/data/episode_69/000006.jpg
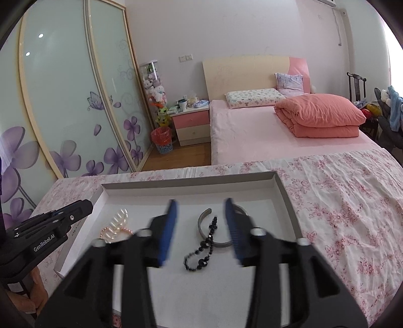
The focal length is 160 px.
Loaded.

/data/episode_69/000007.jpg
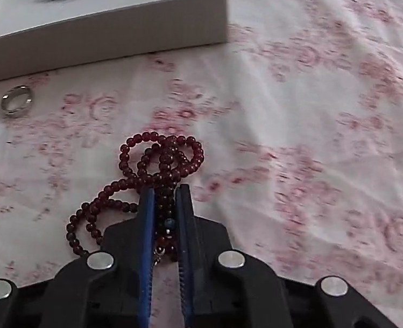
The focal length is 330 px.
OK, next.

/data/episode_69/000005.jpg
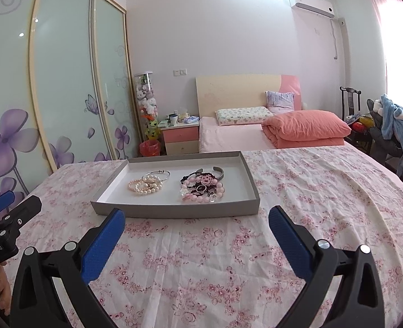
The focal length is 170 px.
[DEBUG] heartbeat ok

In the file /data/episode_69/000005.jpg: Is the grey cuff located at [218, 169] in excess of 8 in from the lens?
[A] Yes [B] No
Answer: A
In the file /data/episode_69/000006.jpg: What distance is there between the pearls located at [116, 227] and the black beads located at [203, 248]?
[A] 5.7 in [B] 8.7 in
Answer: A
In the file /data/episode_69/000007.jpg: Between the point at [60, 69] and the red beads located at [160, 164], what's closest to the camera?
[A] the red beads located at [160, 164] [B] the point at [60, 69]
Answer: A
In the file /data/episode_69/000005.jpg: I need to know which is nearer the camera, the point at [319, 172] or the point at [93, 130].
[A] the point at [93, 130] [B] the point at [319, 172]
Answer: B
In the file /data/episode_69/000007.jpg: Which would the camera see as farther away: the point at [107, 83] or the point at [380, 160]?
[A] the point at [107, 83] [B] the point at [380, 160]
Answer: A
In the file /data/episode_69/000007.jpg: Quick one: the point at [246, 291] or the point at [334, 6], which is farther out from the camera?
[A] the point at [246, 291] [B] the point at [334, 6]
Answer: B
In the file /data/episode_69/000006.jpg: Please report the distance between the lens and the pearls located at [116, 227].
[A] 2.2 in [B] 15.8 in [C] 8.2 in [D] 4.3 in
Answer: C
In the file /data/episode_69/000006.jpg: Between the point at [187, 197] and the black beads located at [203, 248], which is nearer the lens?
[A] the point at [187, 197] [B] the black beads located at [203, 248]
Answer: B
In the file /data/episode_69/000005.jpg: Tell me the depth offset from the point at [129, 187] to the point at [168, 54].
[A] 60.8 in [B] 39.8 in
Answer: A
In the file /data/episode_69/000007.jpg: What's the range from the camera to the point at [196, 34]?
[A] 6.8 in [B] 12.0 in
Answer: A
